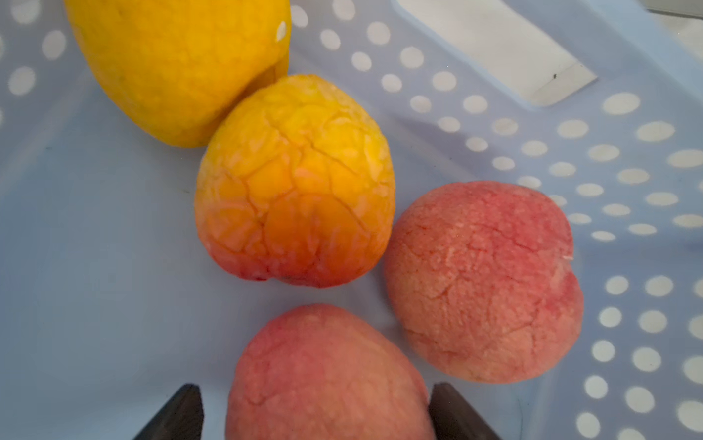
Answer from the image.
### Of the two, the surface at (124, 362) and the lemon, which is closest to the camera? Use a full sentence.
In this photo, of the surface at (124, 362) and the lemon, the one closer to the camera is the lemon.

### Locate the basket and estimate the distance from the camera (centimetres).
(669, 255), 15.0 cm

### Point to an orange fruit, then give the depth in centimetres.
(293, 182), 7.9 cm

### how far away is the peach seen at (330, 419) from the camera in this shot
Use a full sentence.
Measured from the camera, the peach seen at (330, 419) is 7.9 cm away.

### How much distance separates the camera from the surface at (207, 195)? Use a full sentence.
In camera coordinates, the surface at (207, 195) has a depth of 8.4 cm.

